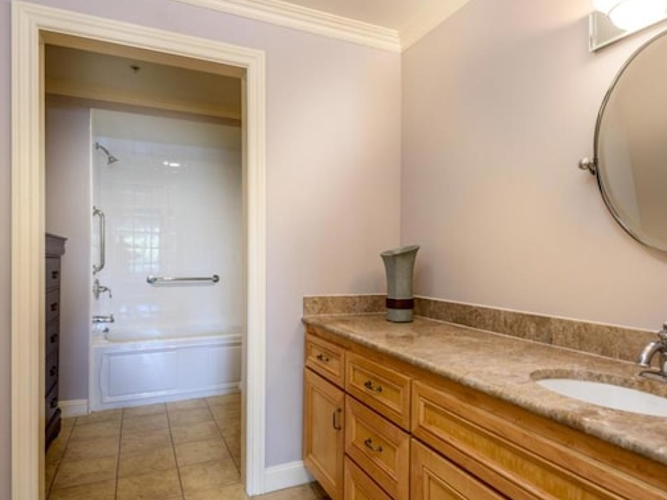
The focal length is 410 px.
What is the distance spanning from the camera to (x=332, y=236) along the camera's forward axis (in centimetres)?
226

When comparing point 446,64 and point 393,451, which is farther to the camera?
point 446,64

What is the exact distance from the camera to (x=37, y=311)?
5.59 feet

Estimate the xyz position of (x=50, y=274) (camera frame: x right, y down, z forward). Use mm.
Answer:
(-1745, 152, 2475)

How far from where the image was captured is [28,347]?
5.45ft

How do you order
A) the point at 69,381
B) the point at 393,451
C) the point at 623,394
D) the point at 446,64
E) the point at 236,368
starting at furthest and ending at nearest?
the point at 236,368
the point at 69,381
the point at 446,64
the point at 393,451
the point at 623,394

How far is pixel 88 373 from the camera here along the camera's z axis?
2988 millimetres

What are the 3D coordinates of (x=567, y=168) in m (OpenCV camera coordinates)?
(0.84, -0.29, 1.49)

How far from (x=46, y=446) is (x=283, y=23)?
2.84 meters

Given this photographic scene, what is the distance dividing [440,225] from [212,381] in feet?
8.04

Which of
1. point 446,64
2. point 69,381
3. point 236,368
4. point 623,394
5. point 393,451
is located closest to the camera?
point 623,394

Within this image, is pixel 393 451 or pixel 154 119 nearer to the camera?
pixel 393 451

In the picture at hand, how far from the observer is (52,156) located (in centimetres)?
288

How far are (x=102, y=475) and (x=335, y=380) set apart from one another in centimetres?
147

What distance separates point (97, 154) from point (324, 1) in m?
2.90

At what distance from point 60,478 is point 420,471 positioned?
79.6 inches

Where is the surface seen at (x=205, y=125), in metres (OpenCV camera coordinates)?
(-1.11, -1.08, 3.53)

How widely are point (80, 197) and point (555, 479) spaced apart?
325 centimetres

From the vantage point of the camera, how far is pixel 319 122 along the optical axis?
2.23 m

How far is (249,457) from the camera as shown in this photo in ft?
6.70

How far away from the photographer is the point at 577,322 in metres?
1.43

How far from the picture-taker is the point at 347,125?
7.55ft

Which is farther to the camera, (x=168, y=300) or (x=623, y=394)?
(x=168, y=300)
